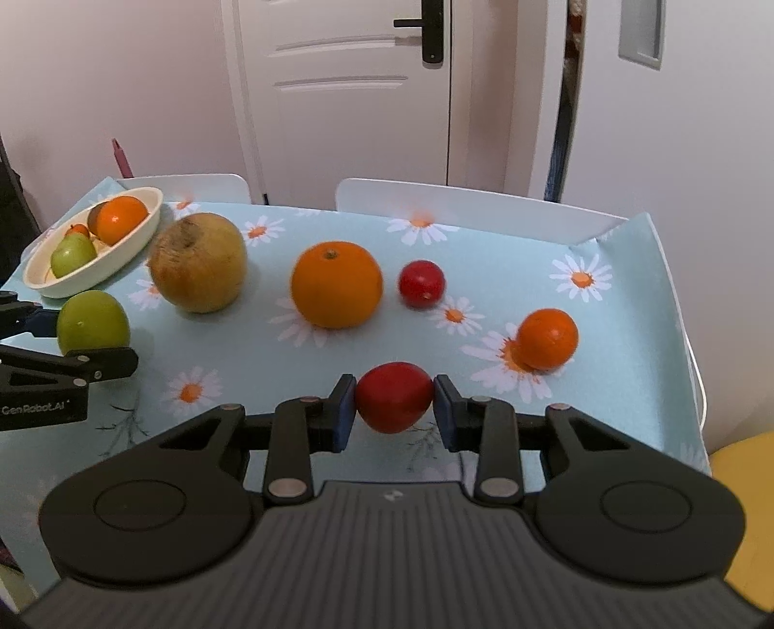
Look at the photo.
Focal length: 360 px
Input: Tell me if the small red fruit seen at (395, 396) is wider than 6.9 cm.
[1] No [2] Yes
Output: [1] No
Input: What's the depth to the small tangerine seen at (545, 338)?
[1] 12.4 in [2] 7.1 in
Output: [2] 7.1 in
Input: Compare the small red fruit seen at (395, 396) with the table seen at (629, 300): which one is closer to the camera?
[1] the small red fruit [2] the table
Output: [1] the small red fruit
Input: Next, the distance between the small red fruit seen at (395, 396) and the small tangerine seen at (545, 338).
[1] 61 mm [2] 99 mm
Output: [2] 99 mm
